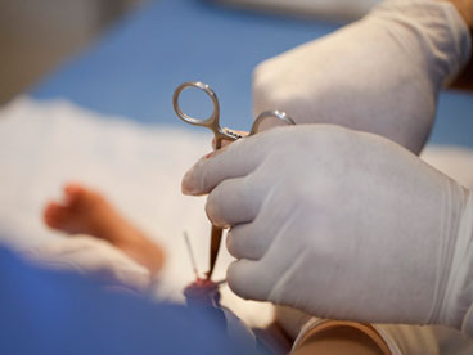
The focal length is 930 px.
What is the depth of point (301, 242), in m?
0.455
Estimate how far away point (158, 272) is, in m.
0.551
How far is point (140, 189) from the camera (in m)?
0.667
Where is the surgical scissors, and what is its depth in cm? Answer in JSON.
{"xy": [219, 140], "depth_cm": 51.3}
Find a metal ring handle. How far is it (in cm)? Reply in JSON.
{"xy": [192, 120], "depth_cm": 50.8}
